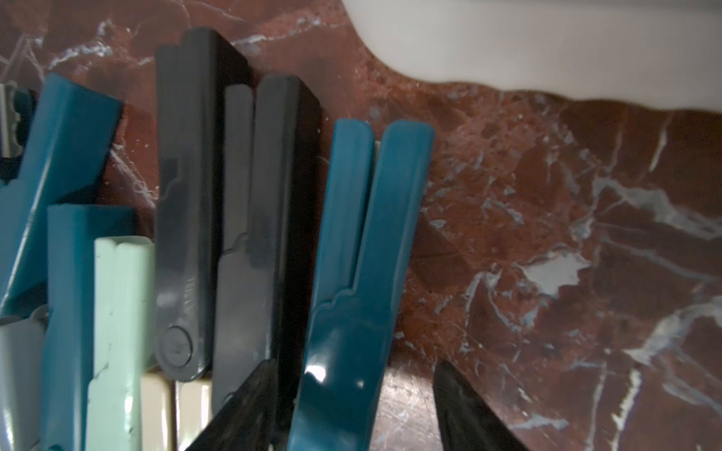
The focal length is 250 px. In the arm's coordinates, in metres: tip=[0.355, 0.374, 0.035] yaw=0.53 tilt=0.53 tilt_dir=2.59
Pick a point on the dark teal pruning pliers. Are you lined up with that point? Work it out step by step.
Dark teal pruning pliers: at (367, 218)
Spot straight below the gripper: (353, 371)
Error right in the image ≈ 0.006 m
Error up in the image ≈ 0.053 m
Image right, in the arm's axes = (cos(yaw), sin(yaw)) = (cos(0.53), sin(0.53)) = (0.863, 0.506)
Image up, in the arm's axes = (-sin(yaw), cos(yaw)) = (-0.506, 0.863)
Move = error right × image right + error up × image up = 0.006 × (0.863, 0.506) + 0.053 × (-0.506, 0.863) = (-0.022, 0.049) m
Target = tip + move = (0.355, 0.374) + (-0.022, 0.049) = (0.333, 0.423) m
Distance to move = √((-0.022)² + 0.049²) = 0.054 m
Lined up (within 0.02 m)? 0.054 ≥ 0.02, so no
